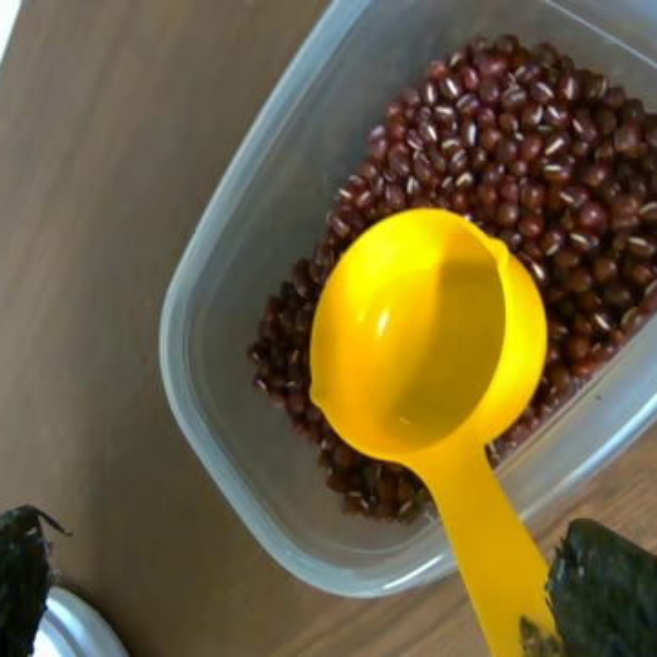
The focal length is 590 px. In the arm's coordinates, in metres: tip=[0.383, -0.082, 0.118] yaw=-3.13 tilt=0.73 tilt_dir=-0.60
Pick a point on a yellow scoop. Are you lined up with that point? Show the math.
Yellow scoop: pixel (431, 322)
Going straight down, the gripper lands at: (435, 474)
Gap right in the image ~ -0.016 m
Gap up in the image ~ 0.034 m
Image right, in the arm's axes = (cos(yaw), sin(yaw)) = (cos(-3.13), sin(-3.13)) = (-1.000, -0.012)
Image up, in the arm's axes = (-sin(yaw), cos(yaw)) = (0.012, -1.000)
Move = gap right * image right + gap up * image up = -0.016 * (-1.000, -0.012) + 0.034 * (0.012, -1.000) = (0.016, -0.034) m
Goal = tip + move = (0.383, -0.082) + (0.016, -0.034) = (0.399, -0.116) m
Distance to move = sqrt(0.016**2 + (-0.034)**2) = 0.038 m
Lined up (within 0.02 m)? 0.038 >= 0.02, so no
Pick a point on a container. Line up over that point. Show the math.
Container: pixel (650, 42)
Going straight down, the gripper lands at: (435, 474)
Gap right in the image ~ 0.040 m
Gap up in the image ~ 0.089 m
Image right, in the arm's axes = (cos(yaw), sin(yaw)) = (cos(-3.13), sin(-3.13)) = (-1.000, -0.012)
Image up, in the arm's axes = (-sin(yaw), cos(yaw)) = (0.012, -1.000)
Move = gap right * image right + gap up * image up = 0.040 * (-1.000, -0.012) + 0.089 * (0.012, -1.000) = (-0.039, -0.089) m
Goal = tip + move = (0.383, -0.082) + (-0.039, -0.089) = (0.344, -0.171) m
Distance to move = sqrt((-0.039)**2 + (-0.089)**2) = 0.097 m
Already lined up (within 0.02 m)? 0.097 >= 0.02, so no
